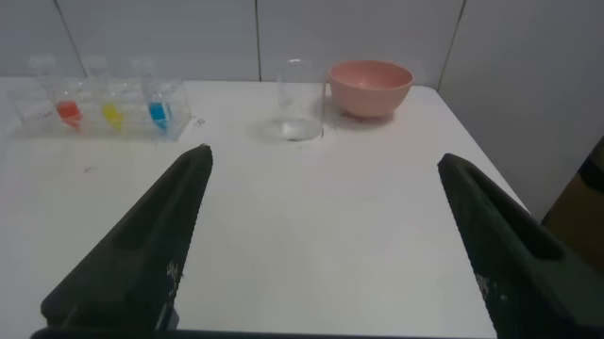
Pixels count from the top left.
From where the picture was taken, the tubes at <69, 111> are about 482mm away.
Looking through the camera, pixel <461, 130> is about 526mm away.
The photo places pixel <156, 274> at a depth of 76mm.
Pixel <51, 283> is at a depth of 288mm.
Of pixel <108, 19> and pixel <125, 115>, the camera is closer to pixel <125, 115>.
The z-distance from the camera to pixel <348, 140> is 495mm.
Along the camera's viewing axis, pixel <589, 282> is 69mm out.
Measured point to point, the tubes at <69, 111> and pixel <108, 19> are 260mm apart.
